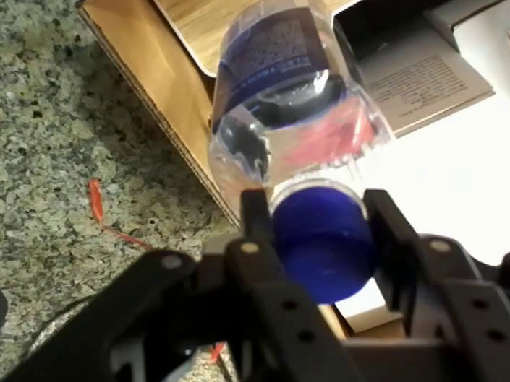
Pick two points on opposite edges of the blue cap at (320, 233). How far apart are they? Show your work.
Physical size ≈ 3.4 cm
Edge pixels: (304, 188), (343, 298)
Size in the image = √((343 − 304)² + (298 − 188)²) = 117 px
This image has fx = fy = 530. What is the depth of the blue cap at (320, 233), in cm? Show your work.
Depth = focal length × physical size ÷ size in the image = 530 × 3.4 ÷ 117 = 15.4 cm
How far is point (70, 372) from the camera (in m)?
0.087
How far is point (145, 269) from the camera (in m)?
0.117
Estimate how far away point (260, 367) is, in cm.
9.3
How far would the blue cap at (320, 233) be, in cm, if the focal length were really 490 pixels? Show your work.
Depth = focal length × physical size ÷ size in the image = 490 × 3.4 ÷ 117 = 14.2 cm
